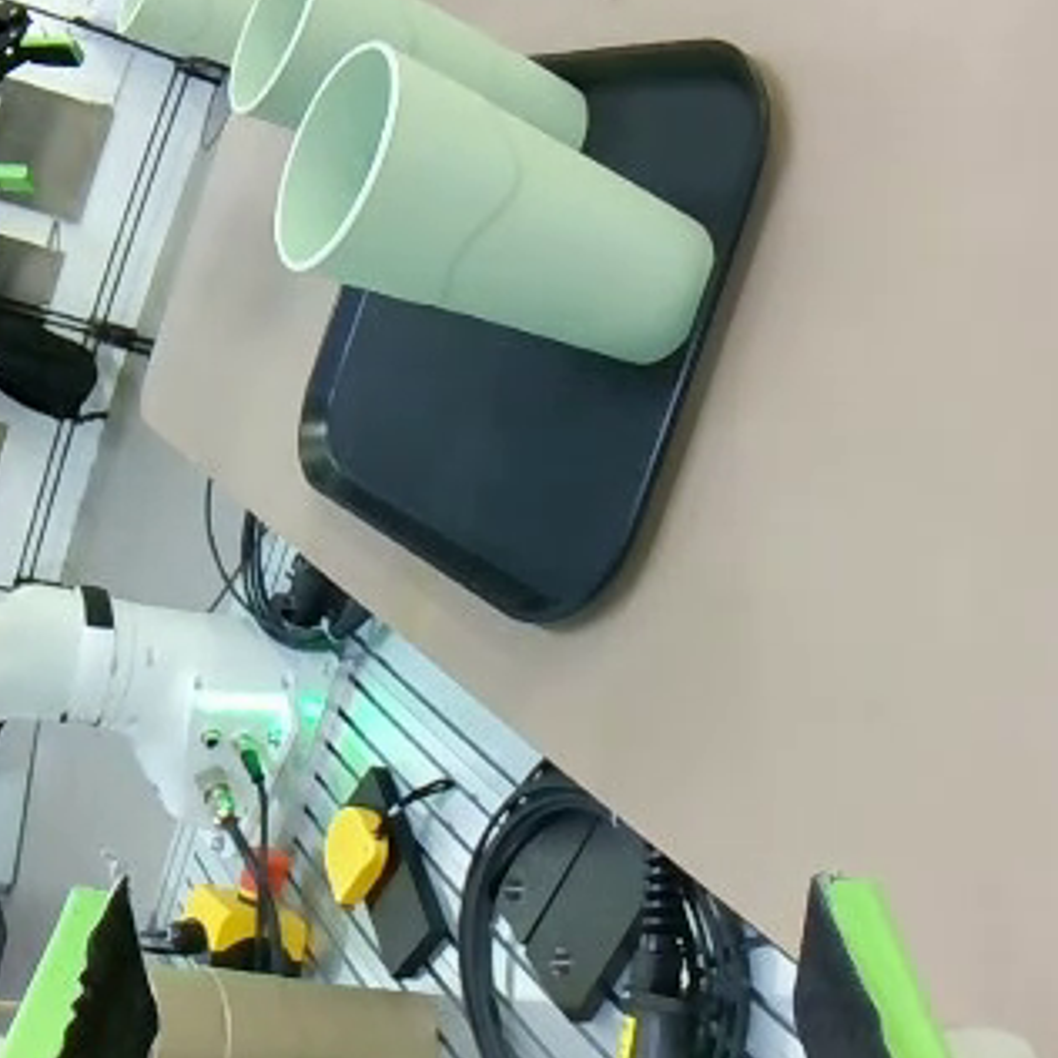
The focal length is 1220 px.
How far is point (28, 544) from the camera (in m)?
4.208
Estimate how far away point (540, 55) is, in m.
0.618
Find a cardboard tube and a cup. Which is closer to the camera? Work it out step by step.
Cardboard tube: at (239, 1029), depth ~ 69.0 cm
Cup: at (423, 199), depth ~ 39.1 cm
Comparison: 39.1 < 69.0
Closer to the camera: cup
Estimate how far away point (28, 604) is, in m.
0.920
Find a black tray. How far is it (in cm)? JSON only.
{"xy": [497, 450], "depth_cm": 57.9}
